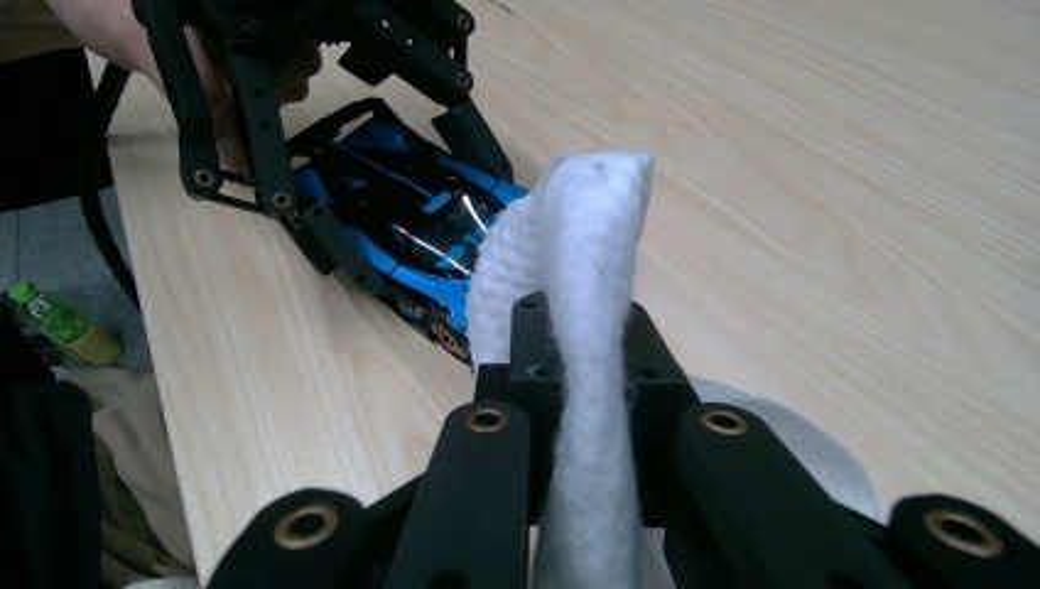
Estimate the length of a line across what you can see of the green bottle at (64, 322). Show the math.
Actual size: about 6.5 cm
Edge pixels: (52, 340), (74, 308)
Size in pixels = sqrt((74 - 52)^2 + (340 - 308)^2) = 39 px
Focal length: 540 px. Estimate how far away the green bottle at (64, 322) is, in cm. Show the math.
Distance from the camera = focal length * actual size / size in pixels = 540 * 6.5 / 39 = 90.0 cm
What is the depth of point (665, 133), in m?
0.265
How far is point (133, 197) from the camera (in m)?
0.268
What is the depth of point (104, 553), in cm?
25.0
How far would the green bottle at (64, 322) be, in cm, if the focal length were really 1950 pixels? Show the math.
Distance from the camera = focal length * actual size / size in pixels = 1950 * 6.5 / 39 = 325.0 cm
